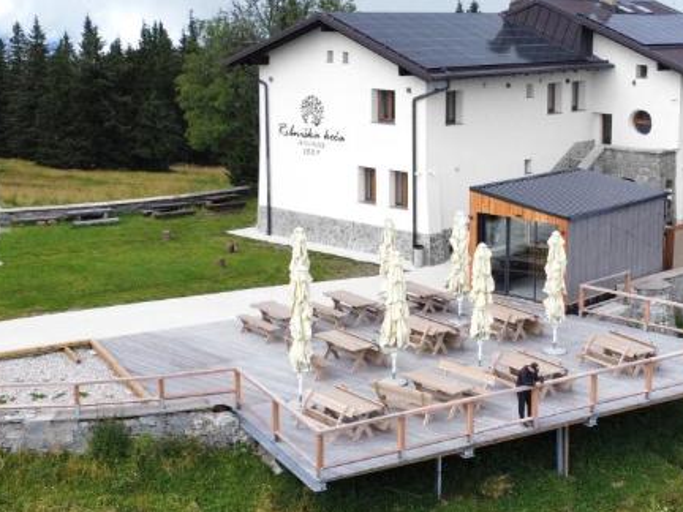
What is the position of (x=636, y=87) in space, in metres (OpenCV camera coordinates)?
(9.09, -5.19, 34.36)

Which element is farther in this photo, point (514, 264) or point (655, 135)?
point (655, 135)

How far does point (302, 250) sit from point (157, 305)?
809 cm

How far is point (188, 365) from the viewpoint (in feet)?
71.0

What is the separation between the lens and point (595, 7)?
37540 millimetres

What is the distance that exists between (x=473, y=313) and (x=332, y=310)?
4.27 metres

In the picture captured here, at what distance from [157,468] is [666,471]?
9022 millimetres

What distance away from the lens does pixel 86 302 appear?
27.0 metres

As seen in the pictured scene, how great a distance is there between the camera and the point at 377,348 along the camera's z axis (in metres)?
21.6

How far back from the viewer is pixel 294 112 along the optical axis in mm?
34933

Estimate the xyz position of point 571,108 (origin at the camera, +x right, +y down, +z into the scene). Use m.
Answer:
(7.17, -4.60, 34.85)

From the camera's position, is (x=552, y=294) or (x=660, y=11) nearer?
(x=552, y=294)

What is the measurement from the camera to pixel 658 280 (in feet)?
94.6

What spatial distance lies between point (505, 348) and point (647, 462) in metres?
3.73

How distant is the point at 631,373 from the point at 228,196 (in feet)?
78.1

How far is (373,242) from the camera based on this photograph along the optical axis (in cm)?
3293

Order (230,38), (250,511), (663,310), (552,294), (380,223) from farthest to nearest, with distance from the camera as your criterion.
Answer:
(230,38)
(380,223)
(663,310)
(552,294)
(250,511)

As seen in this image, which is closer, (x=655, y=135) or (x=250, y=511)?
(x=250, y=511)

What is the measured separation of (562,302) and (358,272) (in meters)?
9.57

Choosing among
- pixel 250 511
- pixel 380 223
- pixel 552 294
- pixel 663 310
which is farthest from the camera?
pixel 380 223

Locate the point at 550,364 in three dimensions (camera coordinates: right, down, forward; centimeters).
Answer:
(382, 197, 2037)

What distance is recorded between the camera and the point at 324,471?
1652cm

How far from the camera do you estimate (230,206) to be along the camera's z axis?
138 feet
